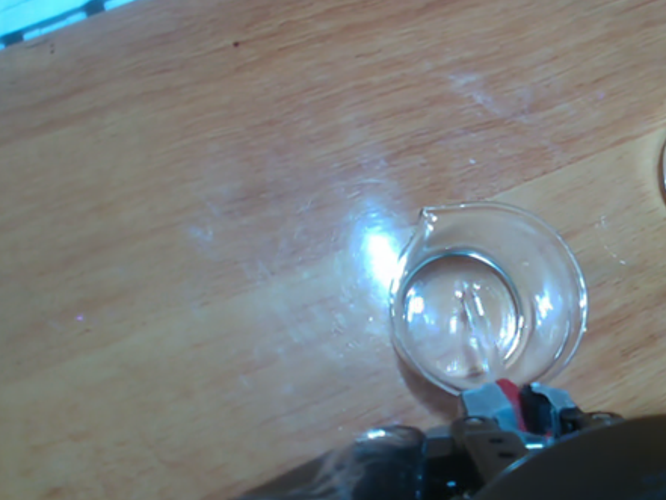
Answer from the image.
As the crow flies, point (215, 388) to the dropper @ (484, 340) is 0.13 m.
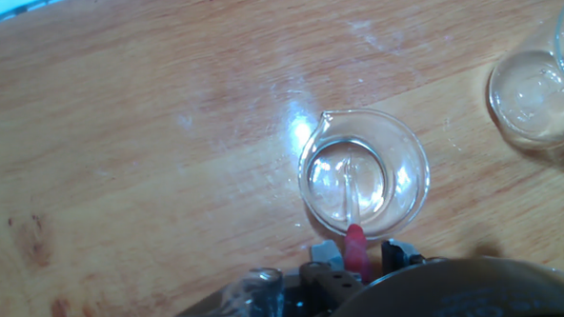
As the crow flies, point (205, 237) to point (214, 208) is 0.02 m.
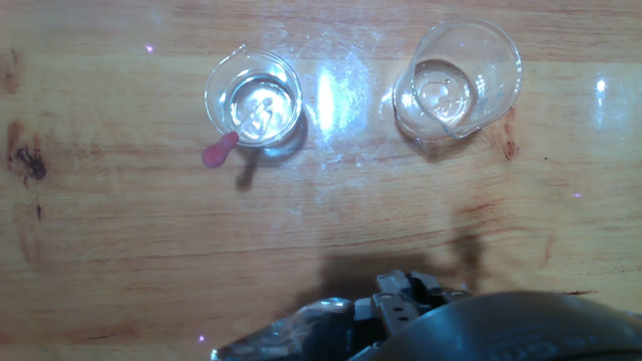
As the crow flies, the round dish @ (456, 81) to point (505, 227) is 0.14 m.
